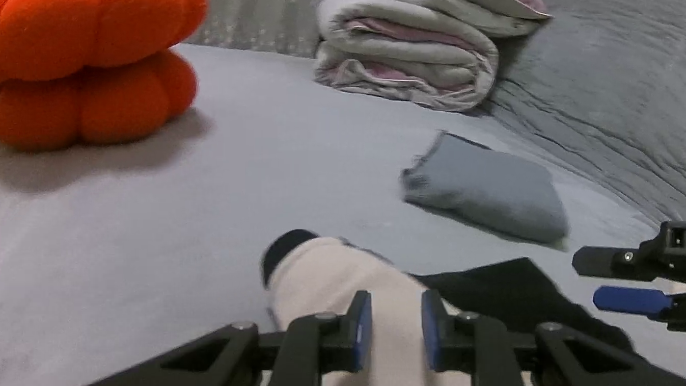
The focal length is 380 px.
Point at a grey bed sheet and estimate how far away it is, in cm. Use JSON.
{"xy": [145, 258], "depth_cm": 22.9}
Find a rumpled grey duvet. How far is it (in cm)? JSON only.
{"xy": [655, 79], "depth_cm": 67.4}
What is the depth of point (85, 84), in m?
0.302
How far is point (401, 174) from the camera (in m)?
0.502
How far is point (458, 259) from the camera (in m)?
0.356
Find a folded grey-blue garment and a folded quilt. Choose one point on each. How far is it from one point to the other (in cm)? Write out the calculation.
Folded grey-blue garment: pixel (487, 197), depth ≈ 42.4 cm
Folded quilt: pixel (405, 54), depth ≈ 95.0 cm
Offset across the image ≈ 40.1 cm
Depth offset = 95.0 - 42.4 = 52.6 cm
Straight-line distance = sqrt(offset across the image^2 + depth offset^2) = sqrt(40.1^2 + 52.6^2) = 66.1 cm
